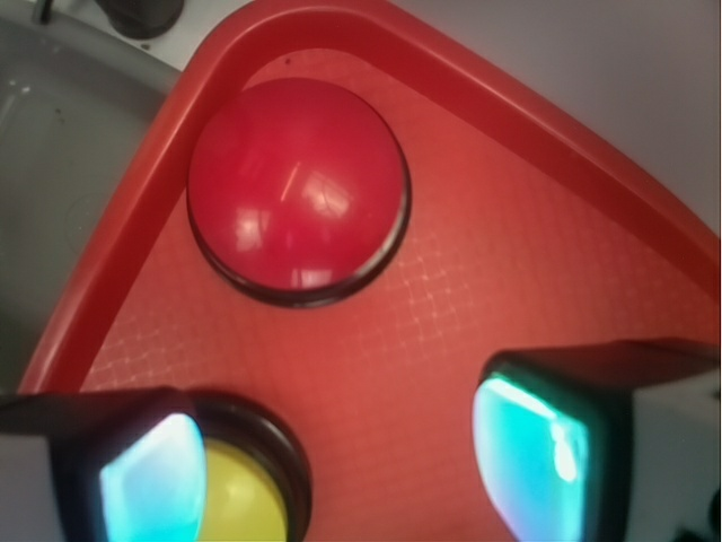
I want to know how far the surface at (x=87, y=233) is from the camera. Roughly is fine.
=> 8 in.
Compute the depth of the surface at (x=285, y=256) in camera coordinates. Roughly is fine.
=> 5 in.
Say the depth of the surface at (x=266, y=93). Roughly is fine.
=> 5 in.
Check which of the surface at (x=272, y=121) and the surface at (x=266, y=372) is farther from the camera.
=> The surface at (x=266, y=372).
Now find how far the surface at (x=712, y=156) is from the surface at (x=266, y=372). Roughly is fine.
=> 8 in.
What's the straight distance from the surface at (x=467, y=434) over to the surface at (x=285, y=256)? Roughly is fine.
=> 4 in.
